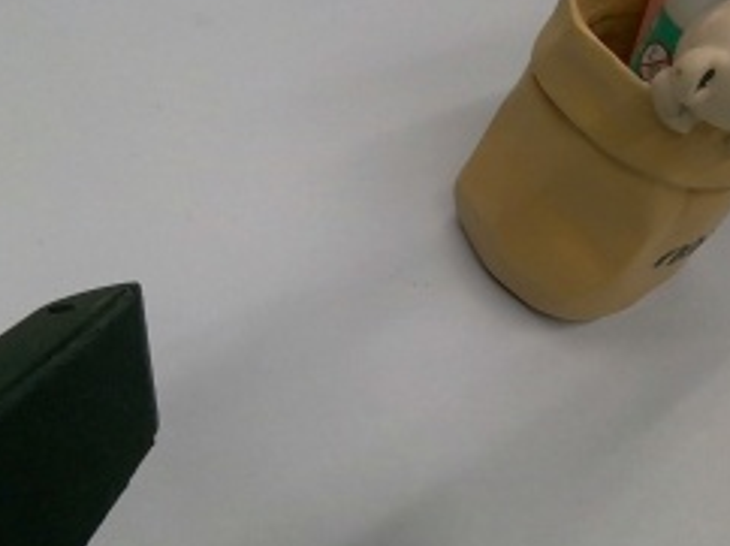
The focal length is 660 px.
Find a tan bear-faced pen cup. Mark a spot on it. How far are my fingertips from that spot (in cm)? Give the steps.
Where the fingertips would meet: pixel (481, 345), depth ≈ 11.4 cm
Tan bear-faced pen cup: pixel (595, 191), depth ≈ 16.1 cm
Forward = object depth − fingertip depth = 16.1 − 11.4 = 4.7 cm
Right of the fingertips ≈ 3.2 cm
Down from the fingertips ≈ -3.5 cm
Distance = √(forward² + right² + down²) = √(4.7² + 3.2² + (-3.5)²) = 6.7 cm
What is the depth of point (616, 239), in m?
0.167
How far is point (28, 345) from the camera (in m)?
0.071
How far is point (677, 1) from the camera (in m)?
0.151
